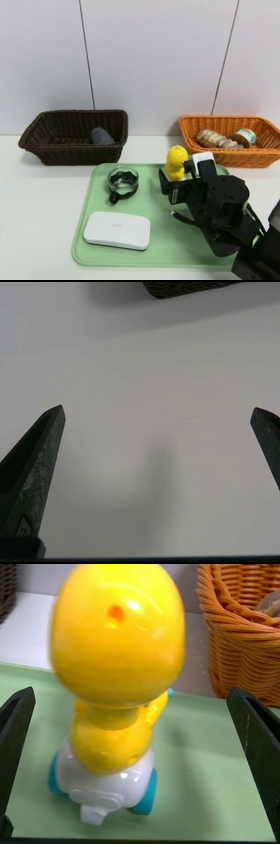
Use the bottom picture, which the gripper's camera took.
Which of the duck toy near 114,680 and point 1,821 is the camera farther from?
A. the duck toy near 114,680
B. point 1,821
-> A
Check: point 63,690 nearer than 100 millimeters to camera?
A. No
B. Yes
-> A
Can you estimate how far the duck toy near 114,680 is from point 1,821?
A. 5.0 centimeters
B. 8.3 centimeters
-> A
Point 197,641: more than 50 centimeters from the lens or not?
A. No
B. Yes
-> A
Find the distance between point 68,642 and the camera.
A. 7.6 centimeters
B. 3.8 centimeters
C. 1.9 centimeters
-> A
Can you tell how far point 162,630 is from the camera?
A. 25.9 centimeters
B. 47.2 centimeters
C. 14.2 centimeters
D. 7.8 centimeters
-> D
